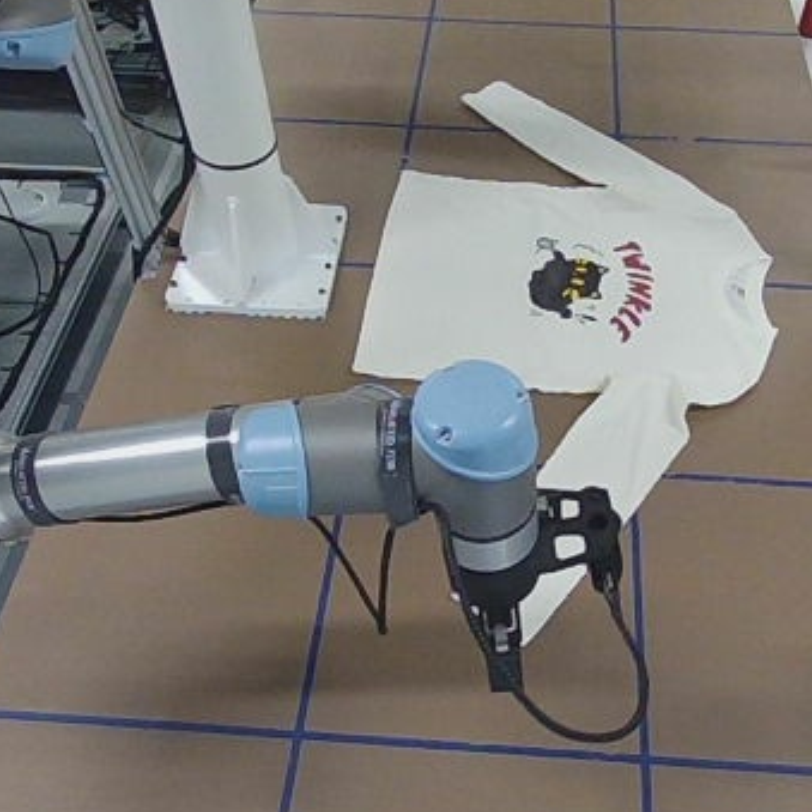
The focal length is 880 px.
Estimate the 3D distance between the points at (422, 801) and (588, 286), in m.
0.864
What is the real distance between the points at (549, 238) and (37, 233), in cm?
180.9
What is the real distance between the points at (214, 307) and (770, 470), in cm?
88.5
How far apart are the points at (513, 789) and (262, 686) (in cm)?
32.2
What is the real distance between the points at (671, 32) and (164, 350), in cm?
133.3
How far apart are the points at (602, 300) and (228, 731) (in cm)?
86.5
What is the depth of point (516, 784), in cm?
99.3
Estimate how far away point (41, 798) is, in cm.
98.2
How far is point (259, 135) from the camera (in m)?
1.252
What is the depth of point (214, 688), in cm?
105.6
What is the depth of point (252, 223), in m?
1.346
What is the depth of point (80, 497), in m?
0.712
